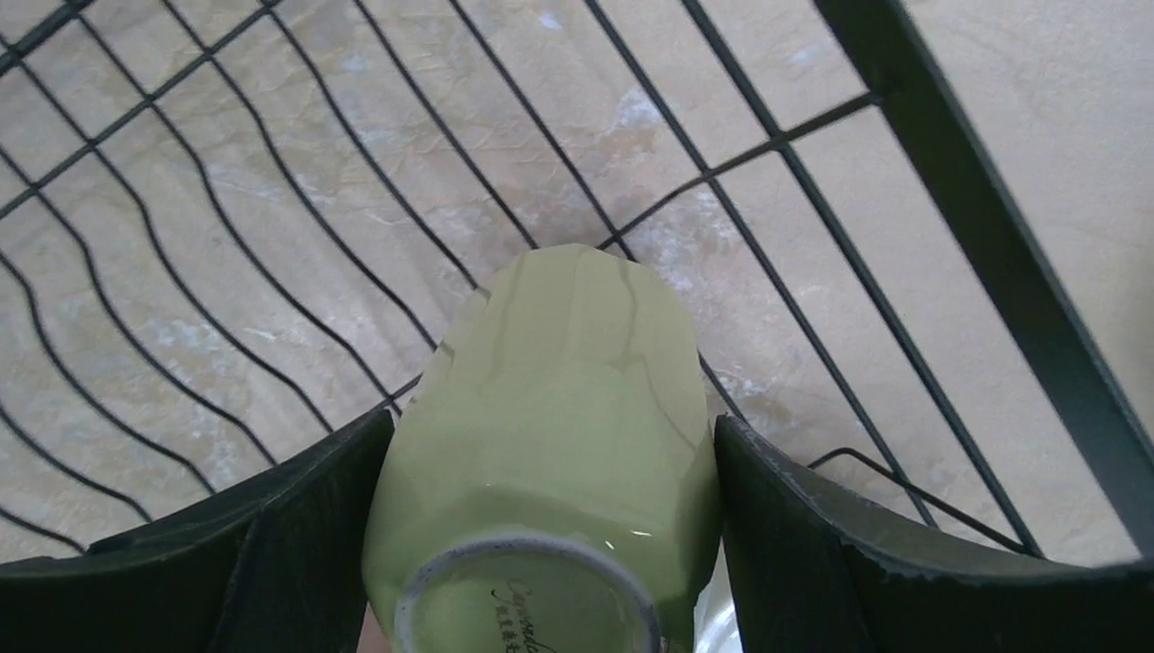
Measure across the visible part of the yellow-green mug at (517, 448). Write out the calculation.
Real size ≈ 6.7 cm
Endpoints: (389, 448), (712, 448)
Size in pixels = 712 - 389 = 323 px
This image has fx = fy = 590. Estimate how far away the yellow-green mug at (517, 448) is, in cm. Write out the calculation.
Distance = focal length × real size / size in pixels = 590 × 6.7 / 323 = 12.2 cm
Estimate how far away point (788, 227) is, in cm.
23.4
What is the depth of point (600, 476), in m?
0.11
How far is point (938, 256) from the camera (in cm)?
23.6
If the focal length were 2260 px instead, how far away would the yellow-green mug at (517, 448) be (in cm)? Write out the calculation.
Distance = focal length × real size / size in pixels = 2260 × 6.7 / 323 = 46.9 cm
